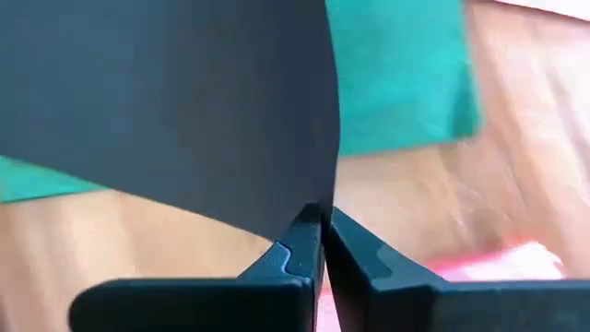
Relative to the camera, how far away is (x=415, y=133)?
0.402ft

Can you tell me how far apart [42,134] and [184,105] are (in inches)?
4.39

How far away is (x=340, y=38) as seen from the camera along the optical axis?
130mm

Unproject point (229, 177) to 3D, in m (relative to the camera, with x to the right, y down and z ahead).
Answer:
(-0.034, 0.005, 0.152)

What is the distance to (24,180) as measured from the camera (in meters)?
0.203

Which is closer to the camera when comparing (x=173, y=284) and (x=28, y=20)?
(x=173, y=284)

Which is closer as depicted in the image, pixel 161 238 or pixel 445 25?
pixel 445 25

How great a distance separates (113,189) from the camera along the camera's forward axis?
0.587 ft

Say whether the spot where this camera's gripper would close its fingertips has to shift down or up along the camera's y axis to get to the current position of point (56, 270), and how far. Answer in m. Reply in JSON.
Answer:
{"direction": "down", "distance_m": 0.052}

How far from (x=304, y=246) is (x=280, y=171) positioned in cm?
7.3

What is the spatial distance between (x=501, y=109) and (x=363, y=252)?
0.284 ft

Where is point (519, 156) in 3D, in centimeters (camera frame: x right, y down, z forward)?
(8.4, -0.4, 11.2)

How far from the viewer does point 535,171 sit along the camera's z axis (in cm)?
11.0

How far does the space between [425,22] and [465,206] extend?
0.075 metres

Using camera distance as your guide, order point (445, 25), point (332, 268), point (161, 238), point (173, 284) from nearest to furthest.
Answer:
point (173, 284) < point (332, 268) < point (445, 25) < point (161, 238)

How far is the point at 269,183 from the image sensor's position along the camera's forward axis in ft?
0.473

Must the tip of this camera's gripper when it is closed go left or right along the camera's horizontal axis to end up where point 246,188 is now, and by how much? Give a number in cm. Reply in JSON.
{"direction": "left", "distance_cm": 3.5}

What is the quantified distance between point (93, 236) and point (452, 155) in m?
0.208

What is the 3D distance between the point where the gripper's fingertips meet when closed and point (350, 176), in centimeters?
3.1

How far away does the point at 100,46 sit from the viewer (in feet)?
0.558

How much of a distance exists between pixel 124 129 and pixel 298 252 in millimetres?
147

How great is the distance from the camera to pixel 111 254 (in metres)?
0.183

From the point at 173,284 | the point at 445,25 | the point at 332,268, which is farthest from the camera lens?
the point at 445,25

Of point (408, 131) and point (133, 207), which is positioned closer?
point (408, 131)

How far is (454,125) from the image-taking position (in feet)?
0.386

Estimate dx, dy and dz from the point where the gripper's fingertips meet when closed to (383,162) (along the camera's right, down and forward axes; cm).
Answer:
(2.7, -2.0, 1.9)

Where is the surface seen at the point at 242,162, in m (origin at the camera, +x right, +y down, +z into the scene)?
(-0.026, -0.002, 0.148)
